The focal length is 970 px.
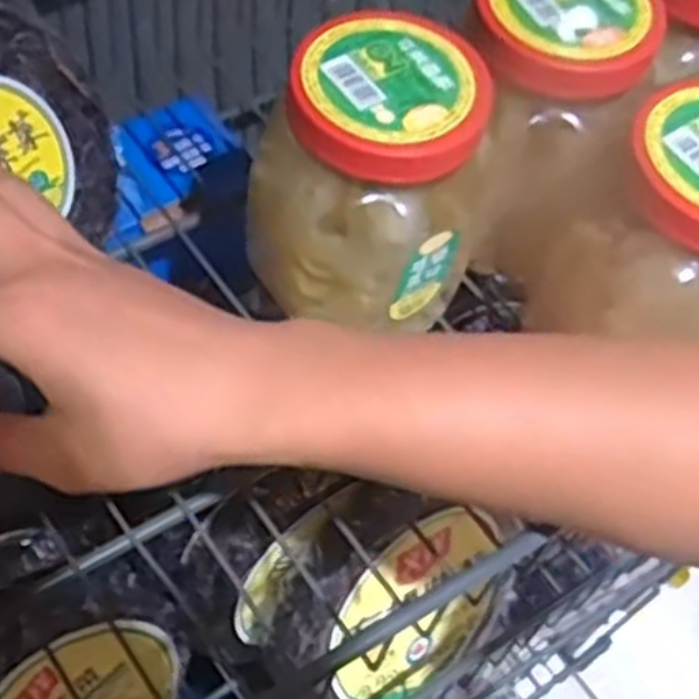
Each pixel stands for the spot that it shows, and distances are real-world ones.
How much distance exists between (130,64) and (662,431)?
18.62 inches

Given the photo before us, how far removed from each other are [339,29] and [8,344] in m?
0.219

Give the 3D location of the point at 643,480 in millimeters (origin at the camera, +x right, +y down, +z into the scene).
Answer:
(97, 45, 330)

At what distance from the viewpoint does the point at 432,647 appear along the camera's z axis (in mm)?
681

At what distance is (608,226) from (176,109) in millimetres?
322

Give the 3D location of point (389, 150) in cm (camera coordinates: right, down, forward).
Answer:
(1.5, -8.0, 43.7)

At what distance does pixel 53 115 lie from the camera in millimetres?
498

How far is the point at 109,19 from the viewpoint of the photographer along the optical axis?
0.641 metres

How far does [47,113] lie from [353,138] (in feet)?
0.537

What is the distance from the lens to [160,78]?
697 millimetres

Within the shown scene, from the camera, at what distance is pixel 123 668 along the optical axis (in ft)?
1.898

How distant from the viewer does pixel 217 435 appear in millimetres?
337

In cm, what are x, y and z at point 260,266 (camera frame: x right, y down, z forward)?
(-4.7, -4.0, 52.4)

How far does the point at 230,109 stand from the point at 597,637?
0.858 m

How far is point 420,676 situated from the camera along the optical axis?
0.679 meters

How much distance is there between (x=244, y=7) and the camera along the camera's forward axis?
69.4 cm

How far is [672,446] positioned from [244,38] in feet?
1.619

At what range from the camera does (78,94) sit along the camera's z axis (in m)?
0.505
